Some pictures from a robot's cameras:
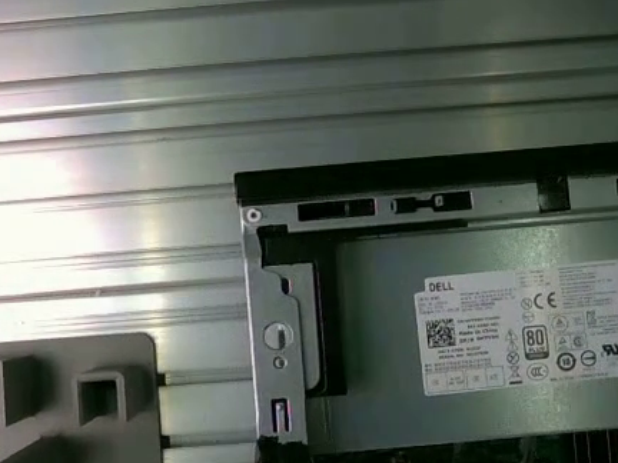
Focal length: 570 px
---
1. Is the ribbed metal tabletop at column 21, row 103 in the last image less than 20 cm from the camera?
no
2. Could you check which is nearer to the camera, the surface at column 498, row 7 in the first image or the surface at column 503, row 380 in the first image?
surface at column 503, row 380 in the first image
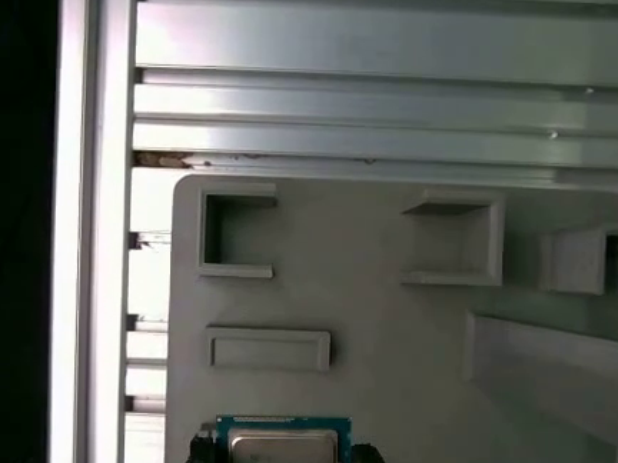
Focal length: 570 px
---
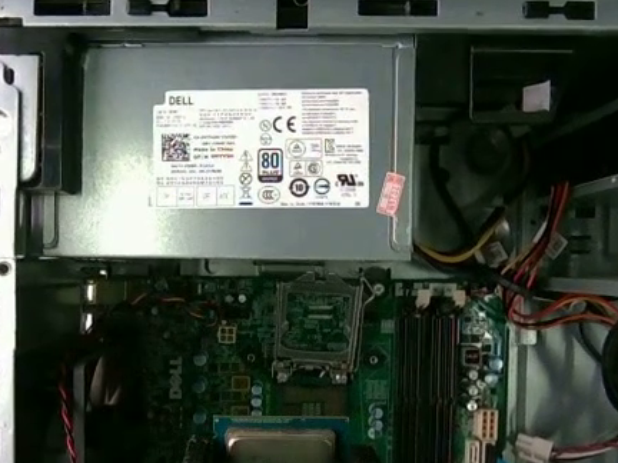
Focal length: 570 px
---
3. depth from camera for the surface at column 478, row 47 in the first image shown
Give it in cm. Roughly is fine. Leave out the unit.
39
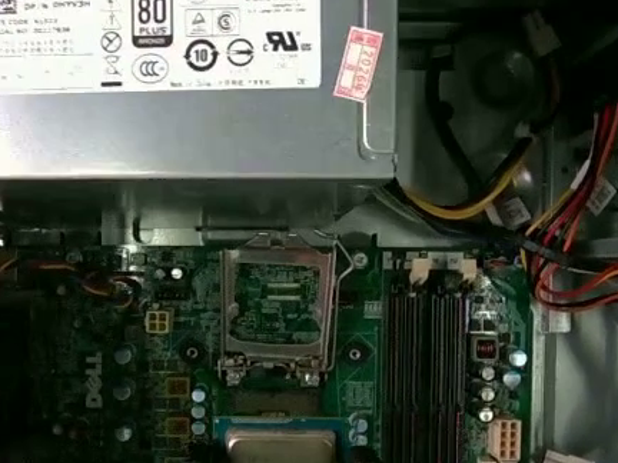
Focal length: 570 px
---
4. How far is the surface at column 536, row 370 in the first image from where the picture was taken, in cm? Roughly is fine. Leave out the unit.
21
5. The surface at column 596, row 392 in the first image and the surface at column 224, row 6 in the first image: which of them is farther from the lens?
surface at column 224, row 6 in the first image
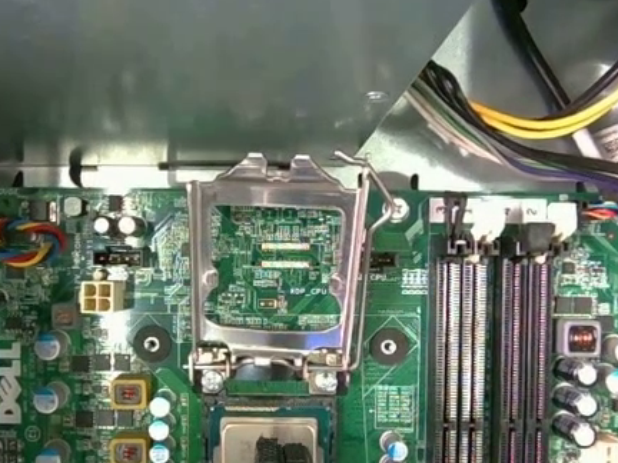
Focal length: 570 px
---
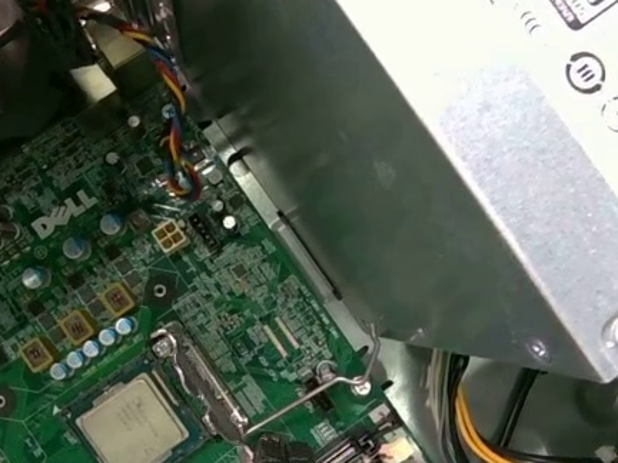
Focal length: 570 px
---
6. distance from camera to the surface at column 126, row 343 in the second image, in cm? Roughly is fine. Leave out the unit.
27
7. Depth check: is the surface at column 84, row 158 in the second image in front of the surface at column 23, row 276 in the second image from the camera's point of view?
yes
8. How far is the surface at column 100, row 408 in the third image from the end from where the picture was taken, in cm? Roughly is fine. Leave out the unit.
25
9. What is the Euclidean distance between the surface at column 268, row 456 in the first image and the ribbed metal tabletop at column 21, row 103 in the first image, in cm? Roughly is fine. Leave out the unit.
32
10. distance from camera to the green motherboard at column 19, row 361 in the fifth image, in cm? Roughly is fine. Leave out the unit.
17
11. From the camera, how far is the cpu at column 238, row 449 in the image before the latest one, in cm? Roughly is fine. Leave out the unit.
17
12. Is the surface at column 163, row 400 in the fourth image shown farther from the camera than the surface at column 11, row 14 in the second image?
no
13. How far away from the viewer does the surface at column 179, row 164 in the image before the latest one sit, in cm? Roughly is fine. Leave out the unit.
19
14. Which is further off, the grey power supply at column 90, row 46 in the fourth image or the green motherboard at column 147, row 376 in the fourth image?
green motherboard
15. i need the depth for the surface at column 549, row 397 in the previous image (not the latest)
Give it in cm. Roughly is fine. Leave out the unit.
18
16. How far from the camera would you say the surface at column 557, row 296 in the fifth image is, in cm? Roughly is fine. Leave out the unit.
19
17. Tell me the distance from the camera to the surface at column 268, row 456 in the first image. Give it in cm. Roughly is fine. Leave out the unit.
15
